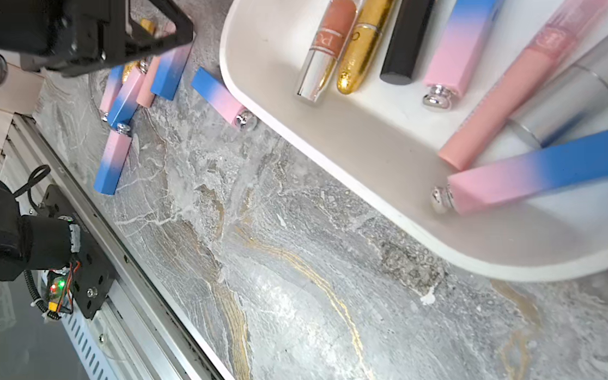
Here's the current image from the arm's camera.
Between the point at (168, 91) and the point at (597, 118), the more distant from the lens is the point at (168, 91).
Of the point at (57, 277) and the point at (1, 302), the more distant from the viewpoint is the point at (1, 302).
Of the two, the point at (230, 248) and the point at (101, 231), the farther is the point at (101, 231).
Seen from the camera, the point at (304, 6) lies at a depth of 31 centimeters.
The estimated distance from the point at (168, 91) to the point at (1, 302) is 47 centimeters.
